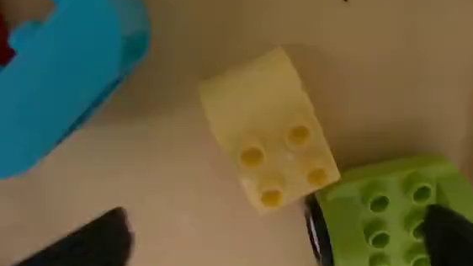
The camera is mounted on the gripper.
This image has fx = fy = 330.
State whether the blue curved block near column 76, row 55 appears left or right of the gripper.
Left, as far as I can tell.
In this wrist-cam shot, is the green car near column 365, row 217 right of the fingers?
yes
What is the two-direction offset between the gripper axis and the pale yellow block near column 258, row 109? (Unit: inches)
The gripper should go 0.2in left and 1.0in up.
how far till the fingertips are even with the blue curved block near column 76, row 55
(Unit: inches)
Approx. 0.3in.
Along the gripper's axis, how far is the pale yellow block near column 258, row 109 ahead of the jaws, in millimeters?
Around 25mm forward.
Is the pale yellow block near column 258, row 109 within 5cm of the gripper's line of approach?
yes
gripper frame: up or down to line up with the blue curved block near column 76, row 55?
Shift up.
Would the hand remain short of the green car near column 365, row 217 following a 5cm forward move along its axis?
no
